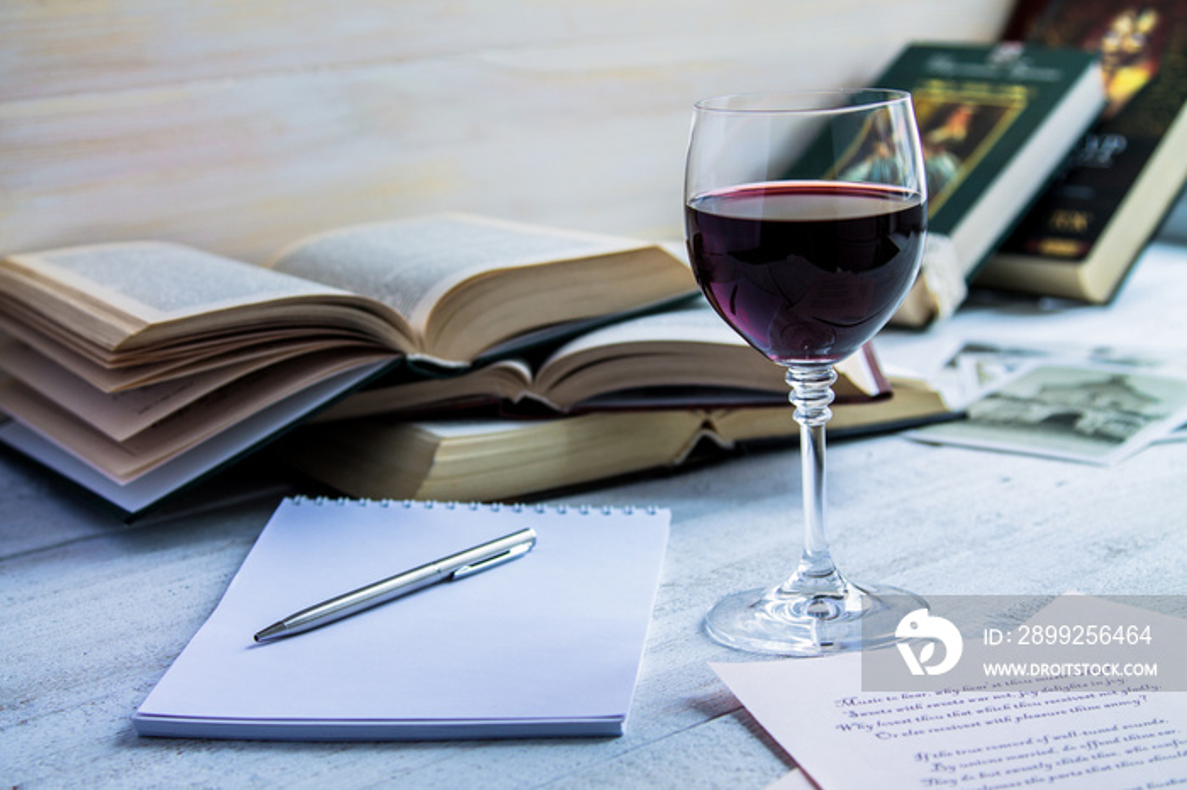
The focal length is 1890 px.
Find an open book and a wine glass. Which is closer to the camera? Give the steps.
Open book: pixel (562, 445), depth ≈ 70.3 cm
Wine glass: pixel (808, 304), depth ≈ 55.0 cm
Comparison: 55.0 < 70.3
Answer: wine glass
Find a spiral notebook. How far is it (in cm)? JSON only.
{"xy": [428, 636], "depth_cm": 57.5}
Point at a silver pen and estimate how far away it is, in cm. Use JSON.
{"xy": [406, 584], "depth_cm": 59.9}
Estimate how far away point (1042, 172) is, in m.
0.95
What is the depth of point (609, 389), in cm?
71.1
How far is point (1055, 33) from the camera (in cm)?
109.6
